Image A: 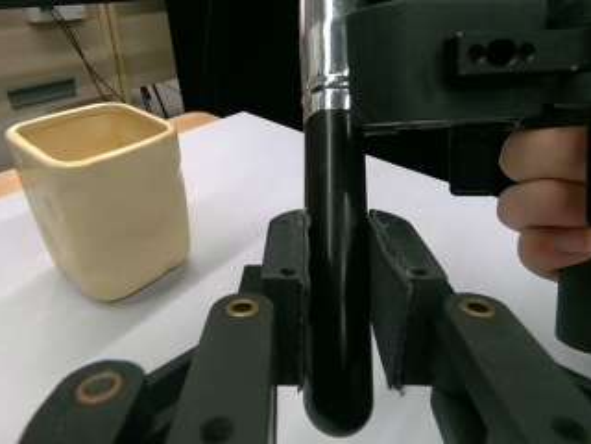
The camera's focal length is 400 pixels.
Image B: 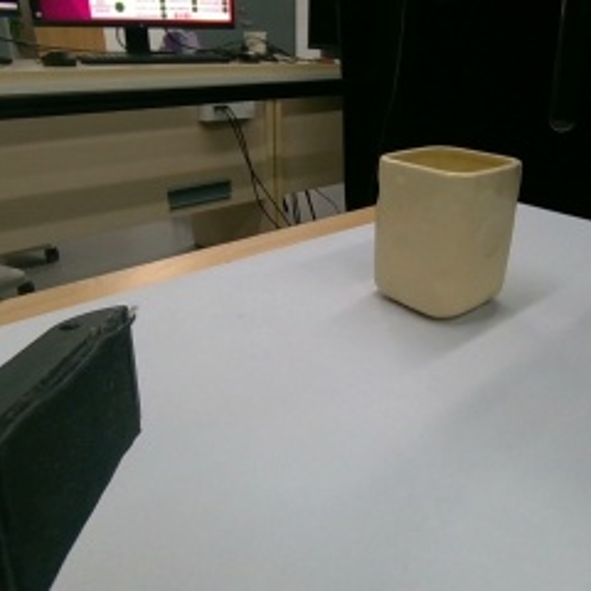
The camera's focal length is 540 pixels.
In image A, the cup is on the left.
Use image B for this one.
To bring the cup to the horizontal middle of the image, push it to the left.
